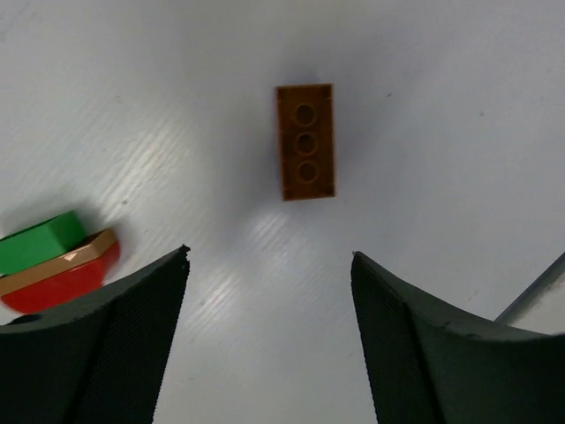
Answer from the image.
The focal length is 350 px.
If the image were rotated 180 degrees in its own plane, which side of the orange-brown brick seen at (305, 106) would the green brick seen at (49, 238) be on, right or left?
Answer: right
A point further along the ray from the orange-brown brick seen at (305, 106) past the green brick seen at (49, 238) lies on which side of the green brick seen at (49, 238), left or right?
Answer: left
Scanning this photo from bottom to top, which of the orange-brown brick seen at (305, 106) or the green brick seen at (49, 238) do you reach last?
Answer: the orange-brown brick
